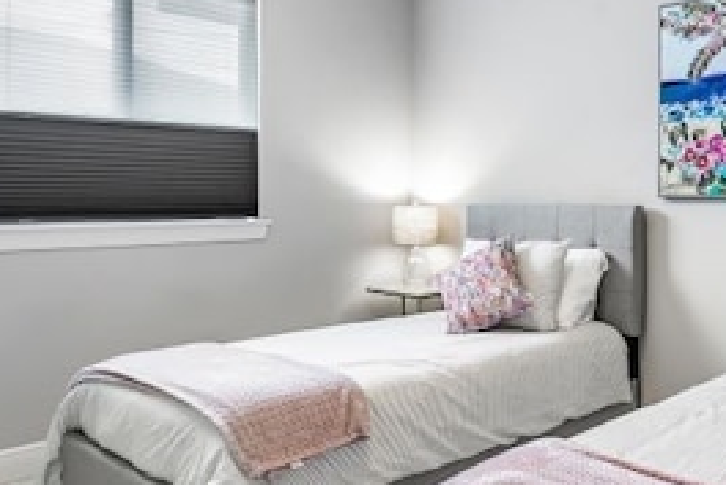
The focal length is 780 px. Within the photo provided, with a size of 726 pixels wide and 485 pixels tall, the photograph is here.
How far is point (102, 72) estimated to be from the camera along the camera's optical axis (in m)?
3.83

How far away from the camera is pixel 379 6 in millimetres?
4618

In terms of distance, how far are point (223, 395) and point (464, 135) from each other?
8.30 ft

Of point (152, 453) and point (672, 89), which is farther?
point (672, 89)

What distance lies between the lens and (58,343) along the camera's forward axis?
12.1ft

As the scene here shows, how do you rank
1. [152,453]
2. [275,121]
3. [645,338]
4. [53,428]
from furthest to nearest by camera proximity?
1. [275,121]
2. [645,338]
3. [53,428]
4. [152,453]

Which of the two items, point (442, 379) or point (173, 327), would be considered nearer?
point (442, 379)

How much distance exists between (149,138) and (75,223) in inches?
21.1

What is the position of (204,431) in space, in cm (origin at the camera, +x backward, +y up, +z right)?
(-235, -53, -42)

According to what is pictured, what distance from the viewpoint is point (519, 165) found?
13.6ft

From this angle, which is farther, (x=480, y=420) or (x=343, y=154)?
(x=343, y=154)

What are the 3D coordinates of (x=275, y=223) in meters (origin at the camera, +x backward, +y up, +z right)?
(-4.28, 0.11, -0.43)

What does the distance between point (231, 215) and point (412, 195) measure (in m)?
1.18

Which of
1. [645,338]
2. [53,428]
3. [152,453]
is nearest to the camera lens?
[152,453]

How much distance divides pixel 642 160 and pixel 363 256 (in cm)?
178

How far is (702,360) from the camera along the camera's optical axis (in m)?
3.34

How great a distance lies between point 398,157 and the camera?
4.76 m

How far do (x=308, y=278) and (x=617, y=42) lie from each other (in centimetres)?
208

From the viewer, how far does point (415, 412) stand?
264 centimetres

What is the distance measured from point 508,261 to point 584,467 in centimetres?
189

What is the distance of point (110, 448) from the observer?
271cm

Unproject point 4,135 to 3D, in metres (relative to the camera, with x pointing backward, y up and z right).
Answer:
(-3.56, 0.46, -1.46)

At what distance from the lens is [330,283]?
14.7ft
